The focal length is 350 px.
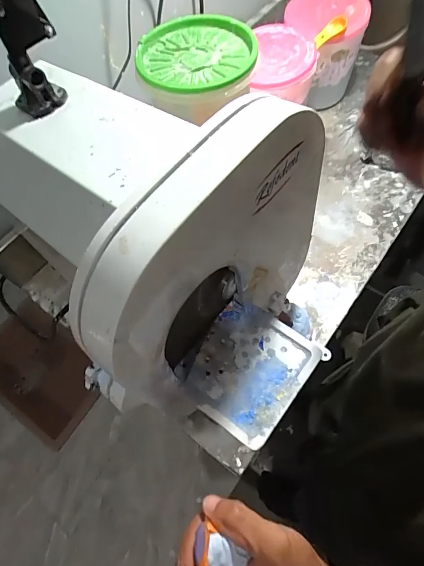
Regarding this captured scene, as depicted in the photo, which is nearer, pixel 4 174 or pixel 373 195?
pixel 4 174

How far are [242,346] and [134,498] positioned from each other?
1187 millimetres

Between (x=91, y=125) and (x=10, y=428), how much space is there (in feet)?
4.566

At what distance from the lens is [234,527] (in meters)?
0.243

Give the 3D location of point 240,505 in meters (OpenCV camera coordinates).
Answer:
(0.021, 0.164, 0.259)

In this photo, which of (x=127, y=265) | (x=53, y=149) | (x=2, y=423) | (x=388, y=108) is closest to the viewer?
(x=127, y=265)

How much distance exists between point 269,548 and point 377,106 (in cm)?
31.9

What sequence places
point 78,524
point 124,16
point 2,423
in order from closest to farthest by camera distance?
point 124,16 < point 78,524 < point 2,423

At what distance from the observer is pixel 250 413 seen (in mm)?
354

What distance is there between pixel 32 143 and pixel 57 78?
9.4 cm

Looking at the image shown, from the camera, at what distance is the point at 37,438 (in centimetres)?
133.6

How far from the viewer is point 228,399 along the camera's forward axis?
363 mm

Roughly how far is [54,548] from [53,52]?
1.414 m

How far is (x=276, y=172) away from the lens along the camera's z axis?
29.1cm

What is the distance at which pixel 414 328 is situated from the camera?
398 millimetres

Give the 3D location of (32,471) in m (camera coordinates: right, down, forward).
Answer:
(-0.638, 0.671, 1.248)

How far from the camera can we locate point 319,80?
0.697 m

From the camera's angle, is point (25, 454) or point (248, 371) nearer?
point (248, 371)

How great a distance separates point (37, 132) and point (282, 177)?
0.239 m

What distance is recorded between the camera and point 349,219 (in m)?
0.651

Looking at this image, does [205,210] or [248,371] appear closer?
[205,210]

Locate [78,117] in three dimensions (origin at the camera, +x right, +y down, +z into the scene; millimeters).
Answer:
(-131, -162, 344)

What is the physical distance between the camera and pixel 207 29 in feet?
1.688
